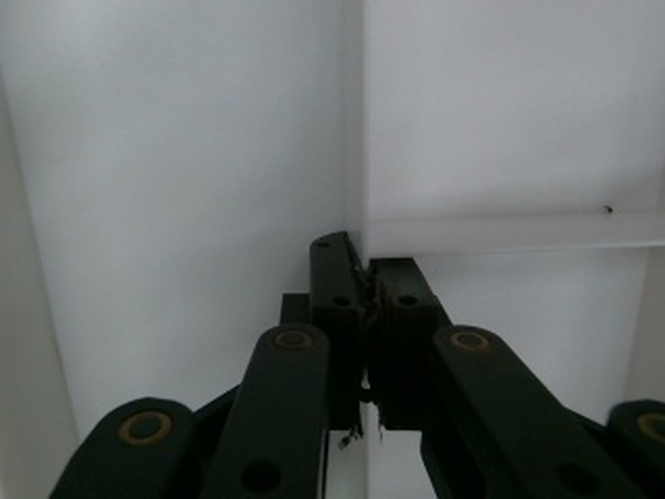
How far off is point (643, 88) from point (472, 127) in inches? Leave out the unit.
1.5
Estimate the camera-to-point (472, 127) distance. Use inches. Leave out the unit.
4.0
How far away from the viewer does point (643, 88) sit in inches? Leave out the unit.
4.0
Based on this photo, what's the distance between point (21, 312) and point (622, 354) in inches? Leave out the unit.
5.9
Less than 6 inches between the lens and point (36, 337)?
Yes.
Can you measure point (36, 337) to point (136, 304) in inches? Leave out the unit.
0.9
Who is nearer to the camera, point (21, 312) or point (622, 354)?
point (21, 312)
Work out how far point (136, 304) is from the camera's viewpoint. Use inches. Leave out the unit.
4.3
